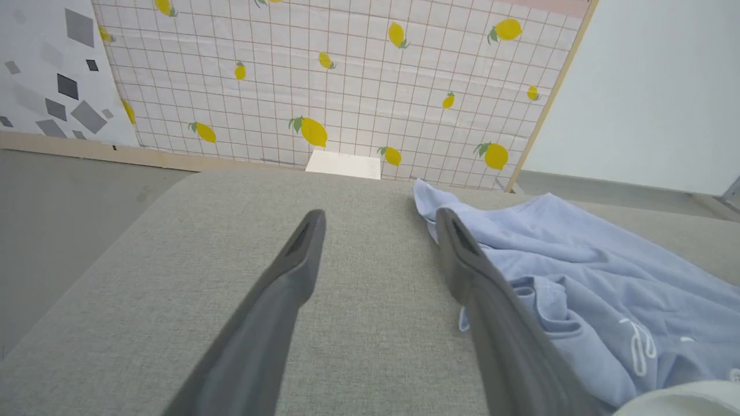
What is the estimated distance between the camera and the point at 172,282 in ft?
0.771

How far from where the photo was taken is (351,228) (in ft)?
0.989

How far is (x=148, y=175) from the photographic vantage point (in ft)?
2.864

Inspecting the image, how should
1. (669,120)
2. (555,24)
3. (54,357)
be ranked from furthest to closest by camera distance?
(669,120) → (555,24) → (54,357)

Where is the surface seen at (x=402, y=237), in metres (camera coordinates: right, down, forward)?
(0.036, 0.041, 0.299)

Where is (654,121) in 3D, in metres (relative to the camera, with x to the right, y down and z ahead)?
(1.003, -0.266, 0.953)

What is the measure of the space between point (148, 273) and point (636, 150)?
4.710 ft

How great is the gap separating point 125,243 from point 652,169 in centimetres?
156.5

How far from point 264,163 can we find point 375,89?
40.6 centimetres

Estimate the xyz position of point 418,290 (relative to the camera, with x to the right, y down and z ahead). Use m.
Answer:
(0.044, 0.080, 0.246)

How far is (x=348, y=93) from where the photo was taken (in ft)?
2.505

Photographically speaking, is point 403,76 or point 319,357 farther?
point 403,76

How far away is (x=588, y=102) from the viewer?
3.030 ft

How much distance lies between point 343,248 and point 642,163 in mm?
1331

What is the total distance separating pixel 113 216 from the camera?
0.733 m

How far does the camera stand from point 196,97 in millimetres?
776

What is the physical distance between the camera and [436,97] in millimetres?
766

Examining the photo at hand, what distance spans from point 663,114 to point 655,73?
16.8 centimetres

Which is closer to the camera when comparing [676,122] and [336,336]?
[336,336]

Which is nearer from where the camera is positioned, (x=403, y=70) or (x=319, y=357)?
(x=319, y=357)

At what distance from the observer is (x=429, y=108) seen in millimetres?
783

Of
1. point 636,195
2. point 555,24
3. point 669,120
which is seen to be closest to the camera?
point 555,24

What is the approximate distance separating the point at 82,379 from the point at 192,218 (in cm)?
15.9
